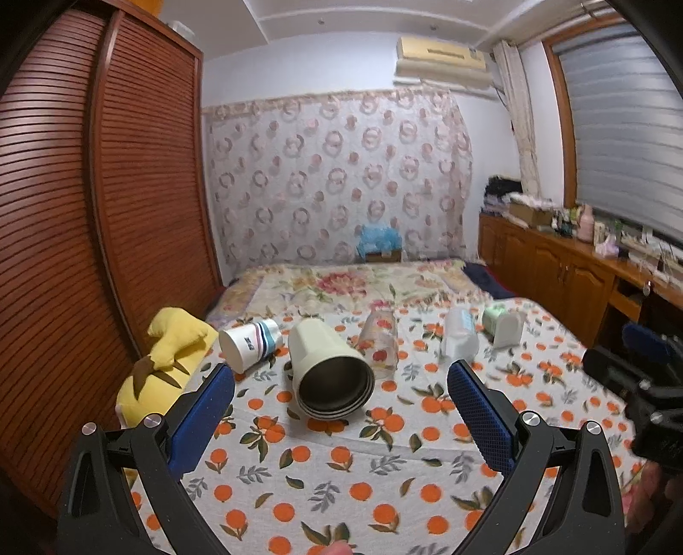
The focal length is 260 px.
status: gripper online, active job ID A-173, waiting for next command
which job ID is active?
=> A-173
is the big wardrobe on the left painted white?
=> No, the wardrobe on the left is reddish-brown.
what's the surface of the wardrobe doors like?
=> horizontal louvered slats
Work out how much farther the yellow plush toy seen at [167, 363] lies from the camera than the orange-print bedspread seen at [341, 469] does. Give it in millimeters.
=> 260
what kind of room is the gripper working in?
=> It looks like a bedroom, with a bed in front of the gripper.
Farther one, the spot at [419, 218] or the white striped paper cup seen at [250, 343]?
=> spot at [419, 218]
